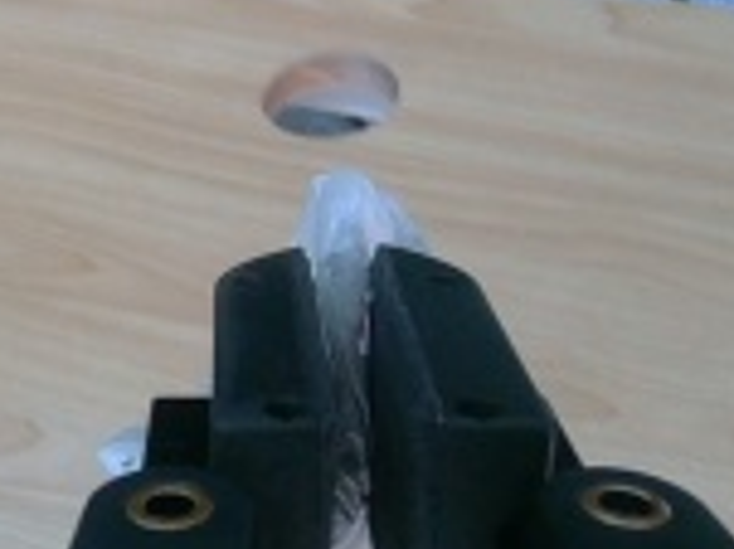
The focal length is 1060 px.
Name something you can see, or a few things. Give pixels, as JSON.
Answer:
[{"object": "small clear wrapped packet", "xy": [352, 230]}]

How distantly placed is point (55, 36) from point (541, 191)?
21.0 centimetres

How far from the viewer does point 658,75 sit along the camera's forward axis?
38.3 cm

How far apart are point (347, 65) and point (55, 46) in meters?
0.120

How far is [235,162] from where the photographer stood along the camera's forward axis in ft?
1.188

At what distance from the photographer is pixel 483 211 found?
34.0cm

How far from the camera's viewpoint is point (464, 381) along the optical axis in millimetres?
83

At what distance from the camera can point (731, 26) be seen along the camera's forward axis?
401mm

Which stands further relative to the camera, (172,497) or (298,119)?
(298,119)

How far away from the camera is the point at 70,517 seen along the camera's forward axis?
269 millimetres

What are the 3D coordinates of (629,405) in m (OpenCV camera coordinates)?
(0.068, 0.035, 0.289)

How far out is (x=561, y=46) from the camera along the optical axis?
0.398m

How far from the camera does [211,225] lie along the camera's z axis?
1.121 feet

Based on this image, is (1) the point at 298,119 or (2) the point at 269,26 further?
(2) the point at 269,26

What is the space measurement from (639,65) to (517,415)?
330 millimetres

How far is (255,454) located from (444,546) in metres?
0.016

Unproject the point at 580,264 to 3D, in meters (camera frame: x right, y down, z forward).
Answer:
(0.062, -0.003, 0.324)

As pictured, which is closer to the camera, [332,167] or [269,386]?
[269,386]
